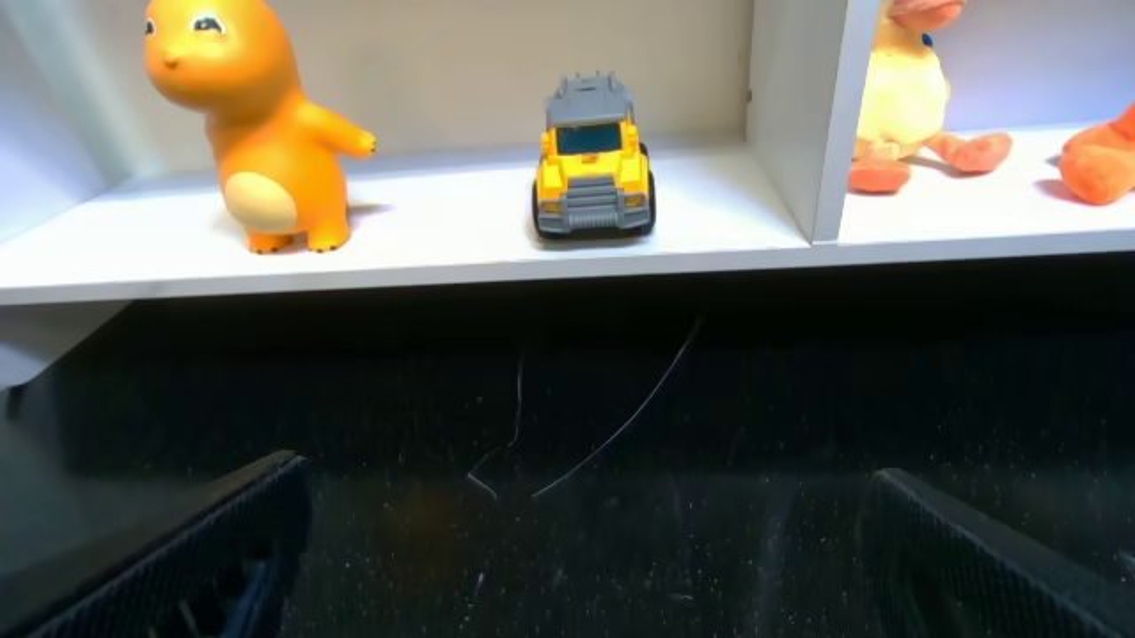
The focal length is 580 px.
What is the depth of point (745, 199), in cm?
33.6
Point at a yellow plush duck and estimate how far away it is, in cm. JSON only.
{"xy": [908, 87], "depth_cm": 31.6}
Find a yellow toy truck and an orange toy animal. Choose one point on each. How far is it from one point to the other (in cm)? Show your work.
Yellow toy truck: at (593, 188), depth ≈ 27.9 cm
Orange toy animal: at (1096, 160), depth ≈ 27.7 cm
Difference across the image ≈ 24.5 cm
Depth difference = 27.9 - 27.7 = 0.2 cm
Straight-line distance = sqrt(difference across the image^2 + depth difference^2) = sqrt(24.5^2 + 0.2^2) = 24.5 cm
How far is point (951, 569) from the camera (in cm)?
7.4
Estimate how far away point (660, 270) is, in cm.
29.8
